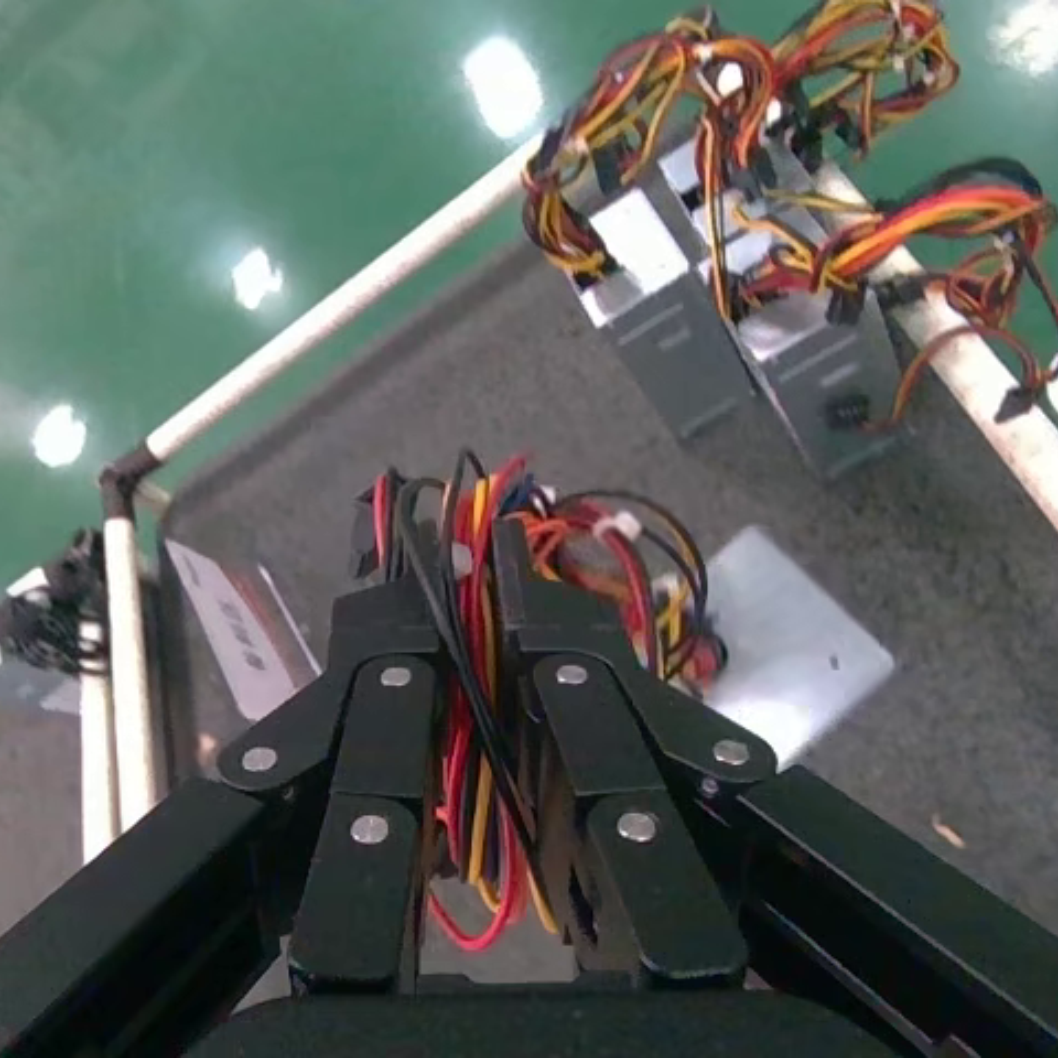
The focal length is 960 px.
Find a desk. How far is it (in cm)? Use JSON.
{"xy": [1056, 708], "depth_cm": 51.1}
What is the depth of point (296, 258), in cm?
162.3
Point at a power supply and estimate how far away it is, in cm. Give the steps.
Location: (794, 638)
Endpoints: (709, 593), (840, 717)
Apparent size = sqrt((840 - 709)^2 + (717 - 593)^2) = 180 px
Physical size: about 11.5 cm
Distance from the camera = focal length * physical size / apparent size = 960 * 11.5 / 180 = 61.3 cm
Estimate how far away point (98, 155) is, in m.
2.09
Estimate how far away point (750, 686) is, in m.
0.61
